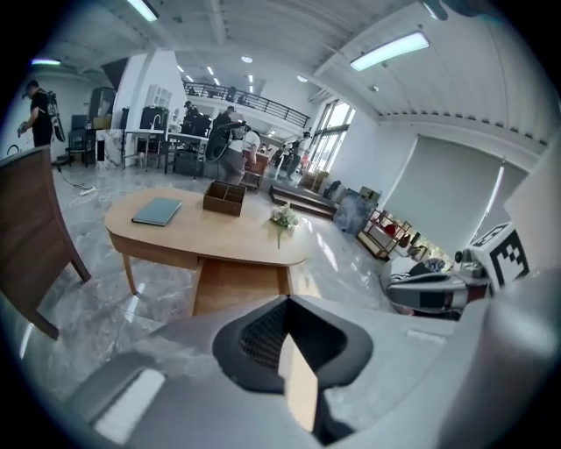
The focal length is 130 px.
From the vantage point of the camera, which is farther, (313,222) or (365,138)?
(365,138)

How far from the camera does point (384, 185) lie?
2.349 metres

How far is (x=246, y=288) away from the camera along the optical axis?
447mm

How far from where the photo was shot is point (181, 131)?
1.955 metres

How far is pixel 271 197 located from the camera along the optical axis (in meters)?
2.635

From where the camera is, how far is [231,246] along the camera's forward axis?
0.437m

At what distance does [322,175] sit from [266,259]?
411.5cm

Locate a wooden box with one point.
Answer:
(225, 197)

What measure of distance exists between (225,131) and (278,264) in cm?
162.7

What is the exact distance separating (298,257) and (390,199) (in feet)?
9.263

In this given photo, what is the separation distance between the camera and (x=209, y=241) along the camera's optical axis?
0.416 metres

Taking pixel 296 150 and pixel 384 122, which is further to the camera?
pixel 296 150

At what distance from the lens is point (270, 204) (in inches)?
90.14

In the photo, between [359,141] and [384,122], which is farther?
[359,141]

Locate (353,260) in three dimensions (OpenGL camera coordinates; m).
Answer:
(0.928, -0.418, -1.672)

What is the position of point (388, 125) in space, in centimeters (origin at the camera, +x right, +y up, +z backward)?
(242.9, 245.2, -216.2)

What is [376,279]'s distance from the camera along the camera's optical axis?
56.73 inches

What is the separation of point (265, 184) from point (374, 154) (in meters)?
2.707
